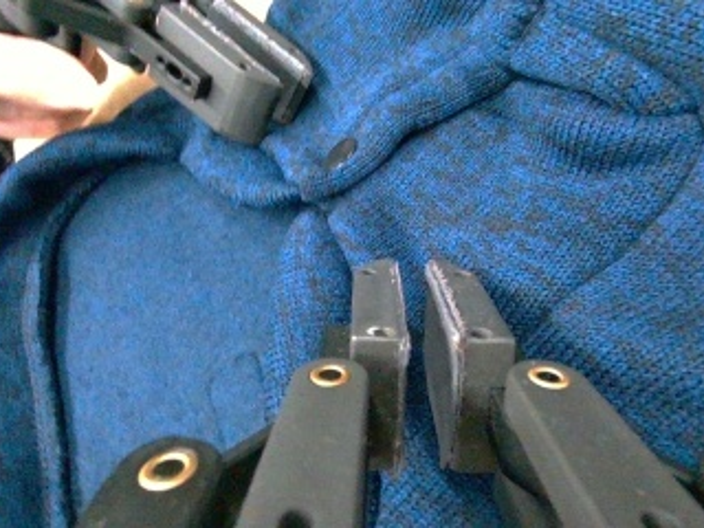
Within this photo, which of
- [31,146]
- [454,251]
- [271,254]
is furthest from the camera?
[31,146]

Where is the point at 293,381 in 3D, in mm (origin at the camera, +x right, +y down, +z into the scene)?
(-8, 16, 66)

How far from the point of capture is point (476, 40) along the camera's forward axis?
11.7 cm

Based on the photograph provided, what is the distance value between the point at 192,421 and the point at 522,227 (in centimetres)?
9.4

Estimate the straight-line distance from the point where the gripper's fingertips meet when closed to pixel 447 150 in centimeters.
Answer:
3.7

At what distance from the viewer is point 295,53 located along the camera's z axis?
0.158 m

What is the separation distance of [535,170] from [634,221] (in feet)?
0.072

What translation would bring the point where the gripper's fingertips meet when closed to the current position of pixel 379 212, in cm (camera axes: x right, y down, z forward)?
(-0.4, -2.0, 0.9)

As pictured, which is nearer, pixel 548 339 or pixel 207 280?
pixel 548 339

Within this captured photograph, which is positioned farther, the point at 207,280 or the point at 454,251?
the point at 207,280

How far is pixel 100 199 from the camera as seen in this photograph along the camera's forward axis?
202 mm

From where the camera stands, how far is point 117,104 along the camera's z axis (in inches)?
9.58

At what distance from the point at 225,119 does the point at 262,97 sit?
1.4 cm

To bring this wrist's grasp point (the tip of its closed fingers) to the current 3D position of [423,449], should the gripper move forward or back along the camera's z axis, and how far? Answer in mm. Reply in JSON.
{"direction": "back", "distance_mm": 24}

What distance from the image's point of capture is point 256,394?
116 millimetres

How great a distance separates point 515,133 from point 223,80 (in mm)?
86

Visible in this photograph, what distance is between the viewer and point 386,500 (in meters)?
0.088

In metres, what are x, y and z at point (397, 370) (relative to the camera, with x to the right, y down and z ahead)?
(0.007, 0.016, 0.071)

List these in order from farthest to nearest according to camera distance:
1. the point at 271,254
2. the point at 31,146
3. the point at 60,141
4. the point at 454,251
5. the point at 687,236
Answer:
the point at 31,146
the point at 60,141
the point at 271,254
the point at 454,251
the point at 687,236

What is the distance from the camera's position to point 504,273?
0.299 ft

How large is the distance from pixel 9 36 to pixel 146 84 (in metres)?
0.078

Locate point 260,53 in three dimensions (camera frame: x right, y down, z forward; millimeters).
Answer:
(-30, -69, 158)

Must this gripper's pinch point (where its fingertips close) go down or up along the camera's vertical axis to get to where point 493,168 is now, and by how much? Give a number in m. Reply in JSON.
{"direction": "up", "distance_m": 0.028}

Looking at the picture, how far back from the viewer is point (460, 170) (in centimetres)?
11.0

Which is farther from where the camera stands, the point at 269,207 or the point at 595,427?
the point at 269,207

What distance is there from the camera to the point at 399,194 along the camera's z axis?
0.120 m

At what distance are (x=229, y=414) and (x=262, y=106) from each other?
3.55 inches
